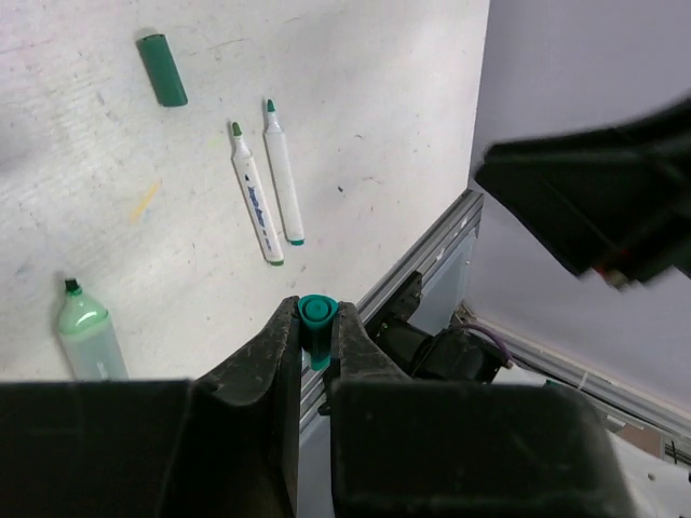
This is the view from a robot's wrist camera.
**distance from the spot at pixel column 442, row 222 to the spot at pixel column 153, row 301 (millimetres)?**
434 mm

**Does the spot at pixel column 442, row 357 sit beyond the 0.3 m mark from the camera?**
yes

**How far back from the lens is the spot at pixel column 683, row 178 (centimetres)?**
18.3 cm

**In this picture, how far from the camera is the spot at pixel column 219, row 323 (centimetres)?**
30.1 cm

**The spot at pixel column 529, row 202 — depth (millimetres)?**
224 mm

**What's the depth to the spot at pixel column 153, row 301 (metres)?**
0.248 m

